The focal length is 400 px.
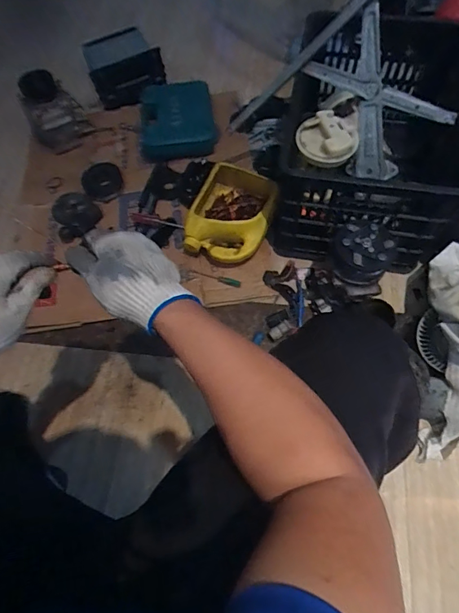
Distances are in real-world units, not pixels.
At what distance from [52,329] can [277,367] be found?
2.267 ft

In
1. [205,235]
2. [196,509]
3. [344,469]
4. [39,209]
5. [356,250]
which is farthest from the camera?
[39,209]

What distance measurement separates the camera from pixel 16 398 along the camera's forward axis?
81.5 cm

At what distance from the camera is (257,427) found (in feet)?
1.065

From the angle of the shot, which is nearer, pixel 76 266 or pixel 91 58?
pixel 76 266

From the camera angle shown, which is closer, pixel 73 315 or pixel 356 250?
pixel 356 250

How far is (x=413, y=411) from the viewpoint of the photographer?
0.465 m

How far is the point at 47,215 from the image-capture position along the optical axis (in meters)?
1.003

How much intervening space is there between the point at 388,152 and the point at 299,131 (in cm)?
31.9

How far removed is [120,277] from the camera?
0.376 m

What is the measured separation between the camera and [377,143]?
870 mm

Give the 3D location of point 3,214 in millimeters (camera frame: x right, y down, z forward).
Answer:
(-569, -230, 1016)

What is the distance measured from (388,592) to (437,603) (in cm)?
62.5

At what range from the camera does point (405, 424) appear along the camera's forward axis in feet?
1.552

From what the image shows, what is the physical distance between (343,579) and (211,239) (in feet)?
2.442

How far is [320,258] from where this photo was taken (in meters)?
0.948

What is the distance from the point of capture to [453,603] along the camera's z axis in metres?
0.672

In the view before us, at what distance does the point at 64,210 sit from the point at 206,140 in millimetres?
390

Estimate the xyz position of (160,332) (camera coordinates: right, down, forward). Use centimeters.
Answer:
(-6.3, 2.4, 37.2)

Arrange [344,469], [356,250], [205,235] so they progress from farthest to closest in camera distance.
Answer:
[205,235]
[356,250]
[344,469]

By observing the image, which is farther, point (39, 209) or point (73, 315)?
point (39, 209)

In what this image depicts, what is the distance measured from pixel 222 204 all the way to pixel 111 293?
642 millimetres

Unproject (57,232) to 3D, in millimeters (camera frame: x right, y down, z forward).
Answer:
(-407, -175, 960)
